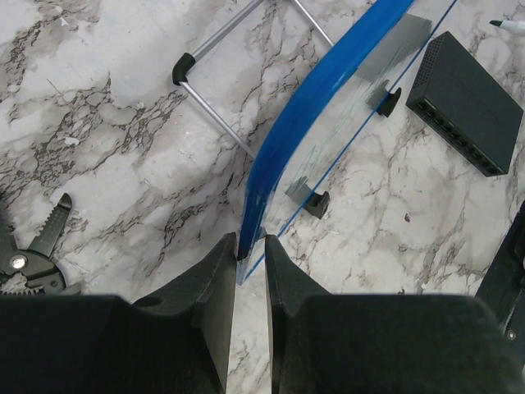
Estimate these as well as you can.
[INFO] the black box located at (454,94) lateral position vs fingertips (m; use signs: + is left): -0.219
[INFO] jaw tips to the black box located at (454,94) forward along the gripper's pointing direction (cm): 23.8
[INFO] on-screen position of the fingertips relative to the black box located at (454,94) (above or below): below
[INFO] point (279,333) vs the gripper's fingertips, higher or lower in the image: lower
